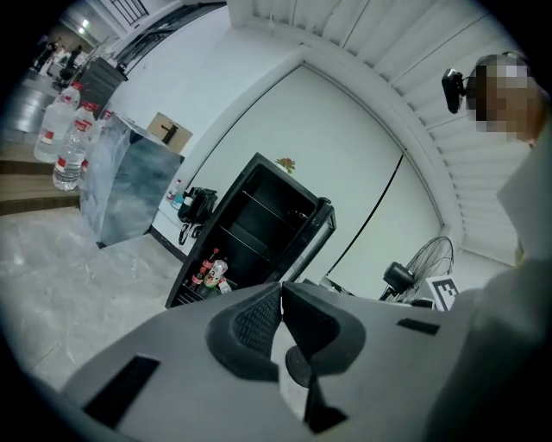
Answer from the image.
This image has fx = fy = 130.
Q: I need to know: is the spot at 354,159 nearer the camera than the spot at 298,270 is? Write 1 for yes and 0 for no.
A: 0
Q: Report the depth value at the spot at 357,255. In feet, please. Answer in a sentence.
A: It's roughly 4.5 feet from the lens.
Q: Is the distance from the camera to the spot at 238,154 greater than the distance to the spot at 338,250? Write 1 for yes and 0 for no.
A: 0
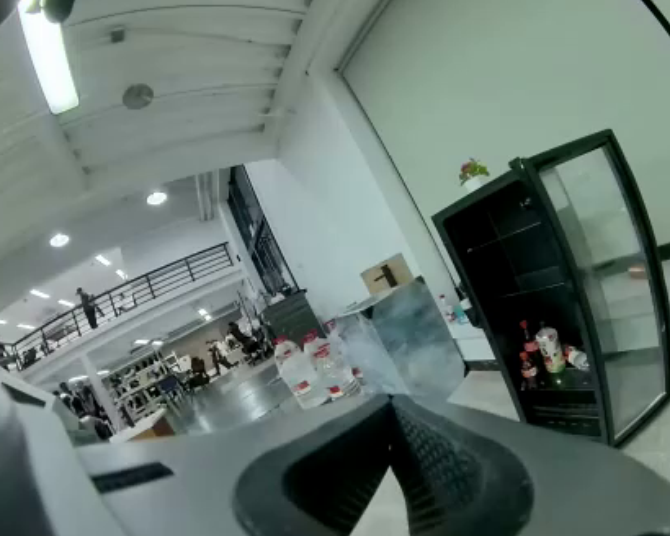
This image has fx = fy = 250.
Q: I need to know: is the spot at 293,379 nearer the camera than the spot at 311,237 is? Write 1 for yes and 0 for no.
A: 1
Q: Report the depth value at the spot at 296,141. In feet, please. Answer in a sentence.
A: It's roughly 7.7 feet from the lens.
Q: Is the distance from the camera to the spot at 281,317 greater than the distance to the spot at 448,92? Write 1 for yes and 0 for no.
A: 1
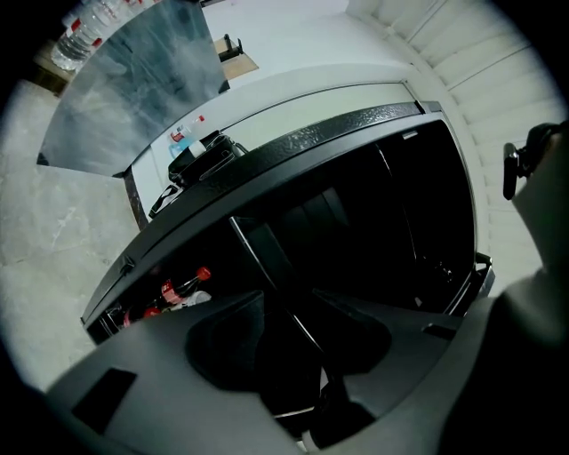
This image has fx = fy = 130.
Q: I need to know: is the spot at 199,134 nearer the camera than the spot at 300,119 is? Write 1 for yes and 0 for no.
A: 1
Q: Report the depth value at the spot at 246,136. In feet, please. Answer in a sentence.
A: It's roughly 2.3 feet from the lens.
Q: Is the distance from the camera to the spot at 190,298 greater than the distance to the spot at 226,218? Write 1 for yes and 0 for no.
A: 1
